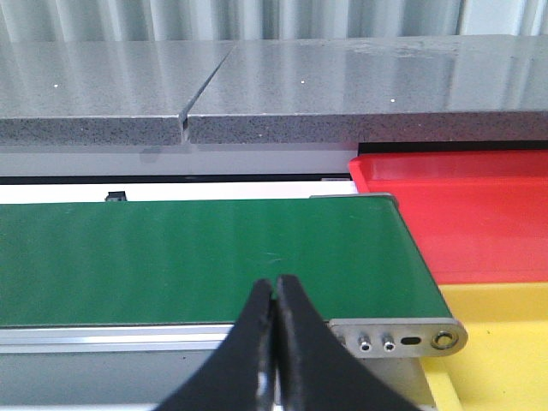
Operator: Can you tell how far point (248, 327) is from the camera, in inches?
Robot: Approximately 3.4 inches.
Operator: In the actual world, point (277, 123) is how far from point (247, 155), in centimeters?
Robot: Roughly 6.7 centimeters.
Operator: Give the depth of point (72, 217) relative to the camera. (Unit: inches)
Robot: 14.3 inches or so.
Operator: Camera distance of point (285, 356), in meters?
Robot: About 0.082 meters.
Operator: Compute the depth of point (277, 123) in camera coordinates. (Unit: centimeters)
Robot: Maybe 51.9 centimeters.
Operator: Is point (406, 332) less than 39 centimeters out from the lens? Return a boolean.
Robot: true
